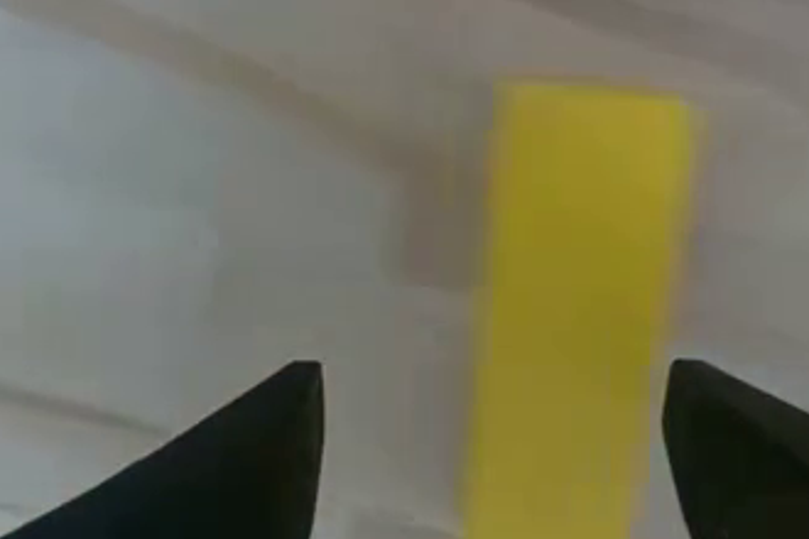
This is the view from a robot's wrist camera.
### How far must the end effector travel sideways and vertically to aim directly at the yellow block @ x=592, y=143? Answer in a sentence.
For a straight-on approach to the yellow block @ x=592, y=143, shift the end effector 13 millimeters to the right and 32 millimeters up.

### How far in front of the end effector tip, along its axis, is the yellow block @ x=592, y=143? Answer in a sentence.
Looking down the gripper's axis, the fingertips are behind the yellow block @ x=592, y=143 by 18 millimeters.

